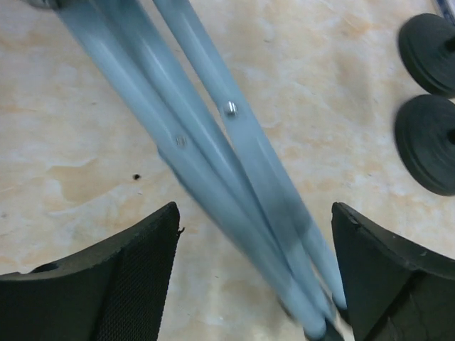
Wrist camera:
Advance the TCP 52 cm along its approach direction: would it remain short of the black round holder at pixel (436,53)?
no
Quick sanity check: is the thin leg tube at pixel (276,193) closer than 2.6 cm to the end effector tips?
yes
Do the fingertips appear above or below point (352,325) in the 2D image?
above
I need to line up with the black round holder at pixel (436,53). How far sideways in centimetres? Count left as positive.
-20.7
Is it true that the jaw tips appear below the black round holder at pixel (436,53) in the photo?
yes
